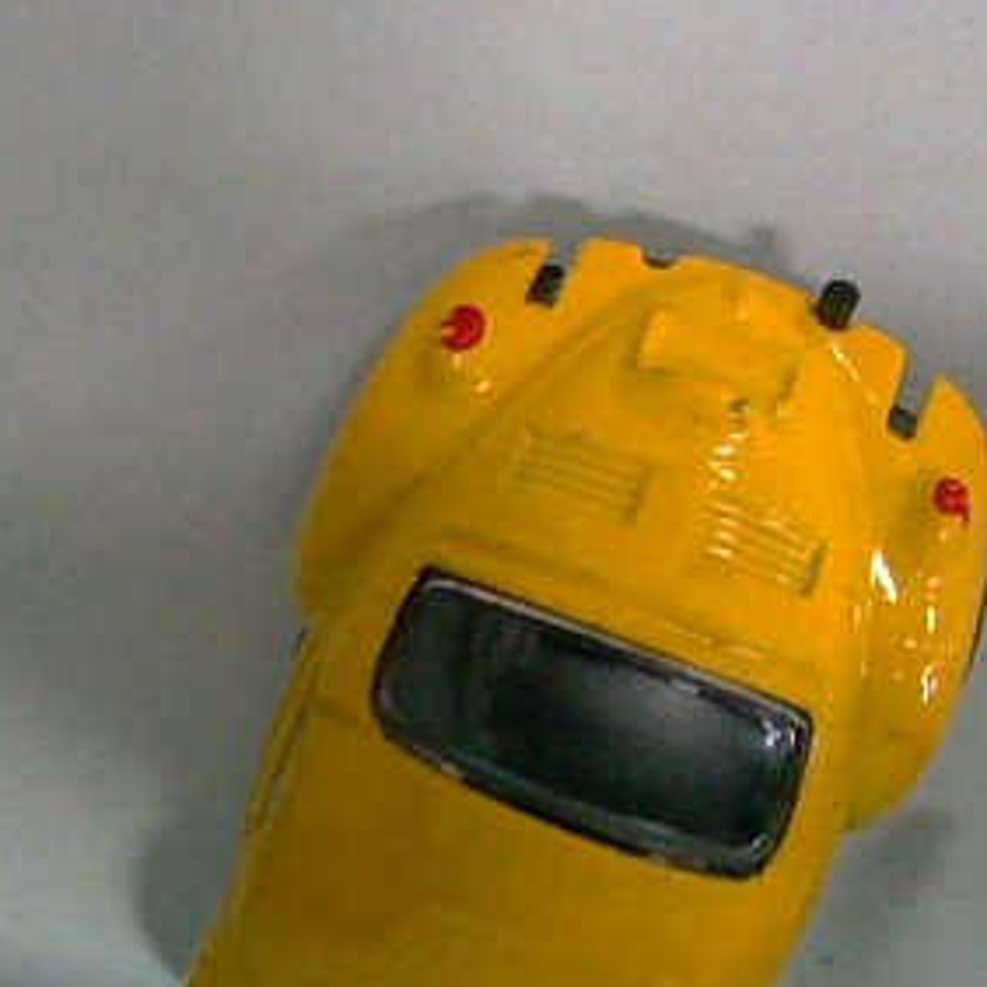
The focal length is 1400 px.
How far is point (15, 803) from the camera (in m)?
0.157
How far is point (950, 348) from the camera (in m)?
0.100
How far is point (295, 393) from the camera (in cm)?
11.8
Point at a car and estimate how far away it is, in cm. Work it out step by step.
Pixel: (593, 803)
Opposite edges: (302, 648), (831, 851)
Apparent size = √((831 − 302)² + (851 − 648)²) = 567 px
True size ≈ 3.6 cm
Depth = focal length × true size ÷ apparent size = 1400 × 3.6 ÷ 567 = 8.9 cm
